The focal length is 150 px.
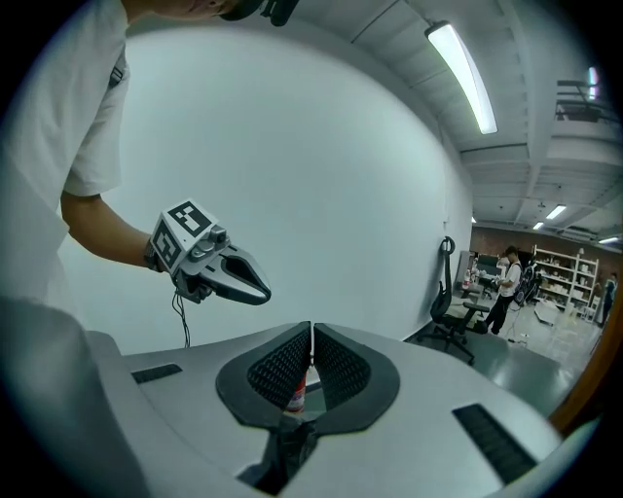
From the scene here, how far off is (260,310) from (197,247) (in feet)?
1.543

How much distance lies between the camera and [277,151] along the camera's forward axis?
495mm

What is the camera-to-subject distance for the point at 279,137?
487 millimetres

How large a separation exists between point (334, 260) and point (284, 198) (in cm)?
35.0

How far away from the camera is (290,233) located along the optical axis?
571mm

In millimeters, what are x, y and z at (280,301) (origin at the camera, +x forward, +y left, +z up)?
(595, 140, -219)

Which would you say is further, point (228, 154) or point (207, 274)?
point (228, 154)

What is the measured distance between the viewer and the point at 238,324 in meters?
0.524

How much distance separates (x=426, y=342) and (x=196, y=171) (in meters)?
2.231

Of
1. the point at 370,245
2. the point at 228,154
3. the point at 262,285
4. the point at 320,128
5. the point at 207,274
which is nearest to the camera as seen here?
the point at 207,274

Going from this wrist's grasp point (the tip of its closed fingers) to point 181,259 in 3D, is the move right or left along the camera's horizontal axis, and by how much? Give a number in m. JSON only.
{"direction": "left", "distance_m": 0.158}

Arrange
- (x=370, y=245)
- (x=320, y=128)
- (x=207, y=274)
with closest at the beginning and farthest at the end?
1. (x=207, y=274)
2. (x=320, y=128)
3. (x=370, y=245)

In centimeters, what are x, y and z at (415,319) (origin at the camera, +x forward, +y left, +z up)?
(121.9, -101.3, -70.3)

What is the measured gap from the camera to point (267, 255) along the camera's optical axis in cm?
54.4

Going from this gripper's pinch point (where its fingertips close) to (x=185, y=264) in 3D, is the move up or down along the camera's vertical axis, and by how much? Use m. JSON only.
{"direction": "up", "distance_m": 0.034}

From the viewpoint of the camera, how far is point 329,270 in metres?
0.677

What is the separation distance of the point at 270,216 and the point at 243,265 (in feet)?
1.109

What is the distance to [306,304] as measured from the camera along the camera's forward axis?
652mm

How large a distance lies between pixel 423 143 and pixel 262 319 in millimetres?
1706

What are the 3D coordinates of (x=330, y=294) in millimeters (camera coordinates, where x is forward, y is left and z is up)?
(702, -81, -220)

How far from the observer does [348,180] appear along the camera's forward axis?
2.119ft

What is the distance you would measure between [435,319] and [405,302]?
47.3 cm

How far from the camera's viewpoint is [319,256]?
2.108 feet

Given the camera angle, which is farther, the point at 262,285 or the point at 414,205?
the point at 414,205

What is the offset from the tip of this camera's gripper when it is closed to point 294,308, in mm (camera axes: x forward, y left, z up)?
(521, 80, -213)

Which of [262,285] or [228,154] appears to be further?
[228,154]

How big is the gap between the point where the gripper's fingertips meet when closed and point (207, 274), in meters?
0.154
